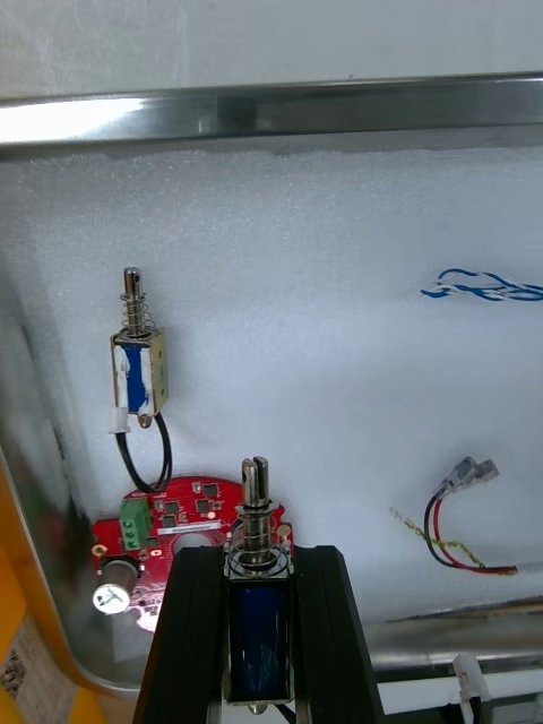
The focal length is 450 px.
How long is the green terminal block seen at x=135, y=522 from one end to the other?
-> 20 millimeters
